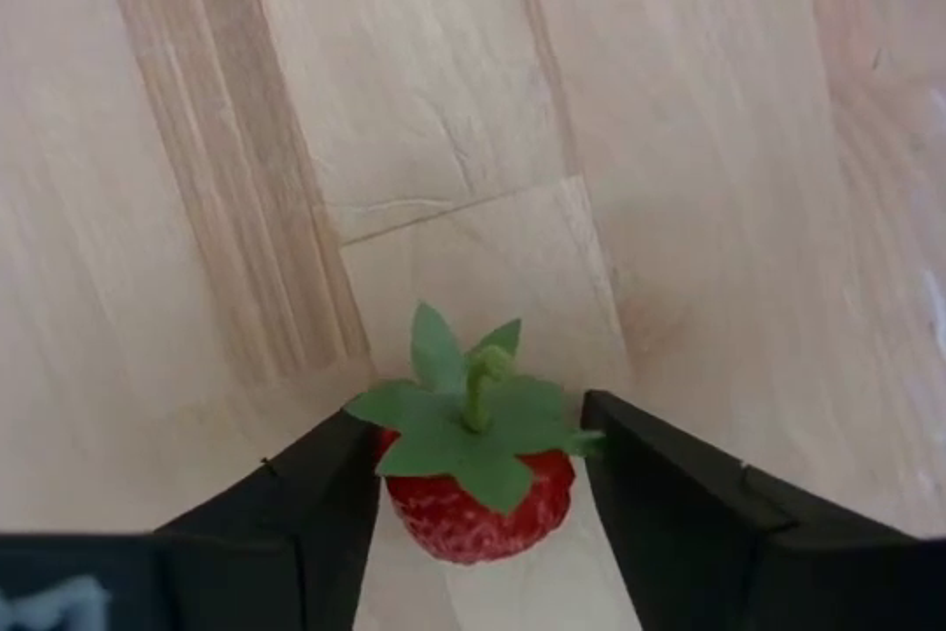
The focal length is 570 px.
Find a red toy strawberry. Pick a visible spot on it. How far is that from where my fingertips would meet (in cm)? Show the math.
Where the fingertips would meet: pixel (481, 414), depth ~ 10.9 cm
Red toy strawberry: pixel (480, 440), depth ~ 8.7 cm
Forward = object depth - fingertip depth = 8.7 - 10.9 = -2.2 cm
Right of the fingertips ~ -0.2 cm
Down from the fingertips ~ 0.0 cm
Distance = sqrt(forward**2 + right**2 + down**2) = sqrt((-2.2)**2 + (-0.2)**2 + 0.0**2) = 2.2 cm
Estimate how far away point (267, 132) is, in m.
0.100
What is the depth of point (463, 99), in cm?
10.0
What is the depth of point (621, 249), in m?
0.104
